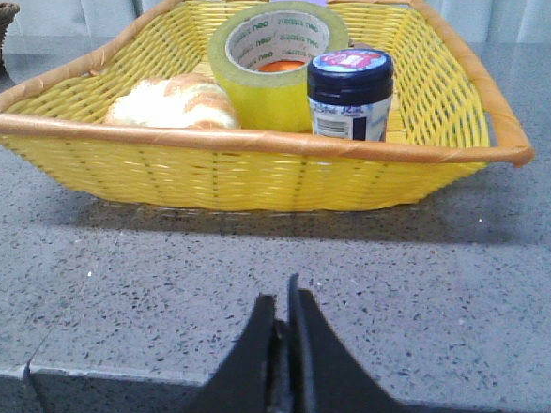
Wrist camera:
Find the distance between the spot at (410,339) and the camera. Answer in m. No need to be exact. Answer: 0.20 m
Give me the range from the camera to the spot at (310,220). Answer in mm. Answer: 276 mm
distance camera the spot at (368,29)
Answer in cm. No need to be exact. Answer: 53 cm
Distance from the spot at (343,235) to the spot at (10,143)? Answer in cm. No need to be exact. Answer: 18 cm
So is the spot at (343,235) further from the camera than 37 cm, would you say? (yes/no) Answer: No
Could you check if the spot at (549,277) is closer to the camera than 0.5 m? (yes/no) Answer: Yes
